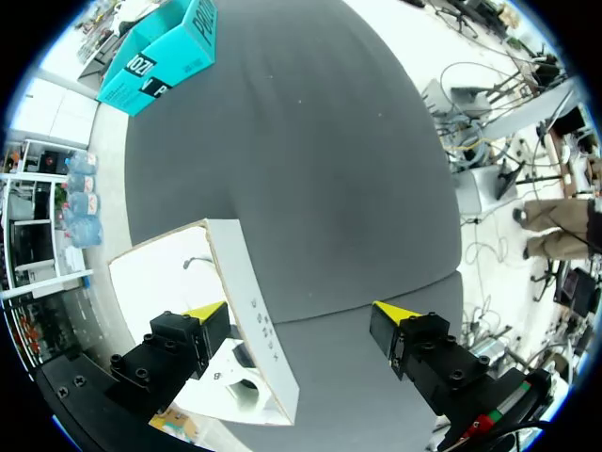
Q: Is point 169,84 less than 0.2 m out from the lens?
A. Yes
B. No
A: B
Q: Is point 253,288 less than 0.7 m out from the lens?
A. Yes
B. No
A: A
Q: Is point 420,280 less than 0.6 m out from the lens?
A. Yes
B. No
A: A
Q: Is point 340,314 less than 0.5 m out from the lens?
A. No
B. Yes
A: B
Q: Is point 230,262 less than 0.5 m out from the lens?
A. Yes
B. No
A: A
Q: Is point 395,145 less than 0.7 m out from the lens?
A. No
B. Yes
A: B
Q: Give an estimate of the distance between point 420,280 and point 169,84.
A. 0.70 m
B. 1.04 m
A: A
